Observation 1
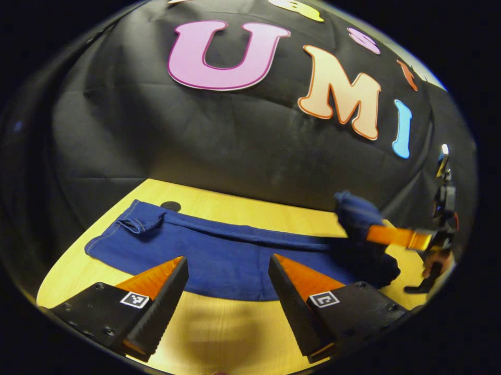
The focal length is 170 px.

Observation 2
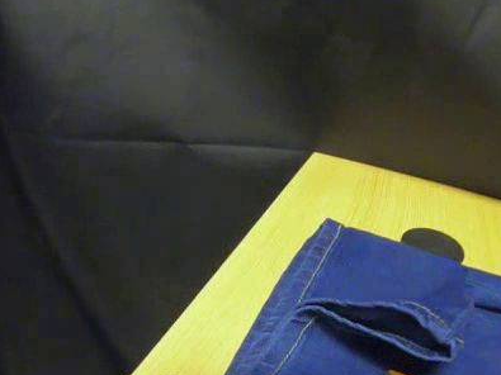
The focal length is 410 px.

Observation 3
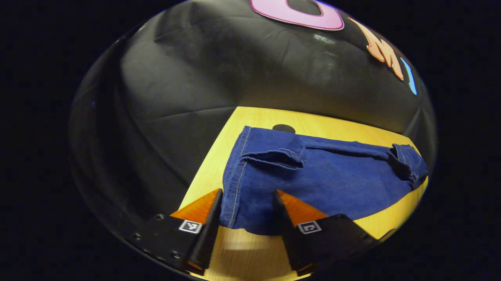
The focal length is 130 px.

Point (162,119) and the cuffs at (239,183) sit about 0.356 m from each other.
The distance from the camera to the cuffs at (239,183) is 0.153 m.
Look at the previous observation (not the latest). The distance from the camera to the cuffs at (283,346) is 0.188 m.
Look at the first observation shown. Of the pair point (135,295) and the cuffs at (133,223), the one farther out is the cuffs at (133,223).
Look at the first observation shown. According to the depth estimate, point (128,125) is 0.363 m from the camera.
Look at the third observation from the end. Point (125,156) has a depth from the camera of 0.412 m.
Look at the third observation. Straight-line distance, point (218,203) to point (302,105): 0.390 m.
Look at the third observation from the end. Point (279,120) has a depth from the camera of 0.398 m.
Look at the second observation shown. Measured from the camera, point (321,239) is 0.284 m away.
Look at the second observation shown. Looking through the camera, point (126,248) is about 0.473 m away.
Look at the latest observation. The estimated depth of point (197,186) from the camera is 0.160 m.
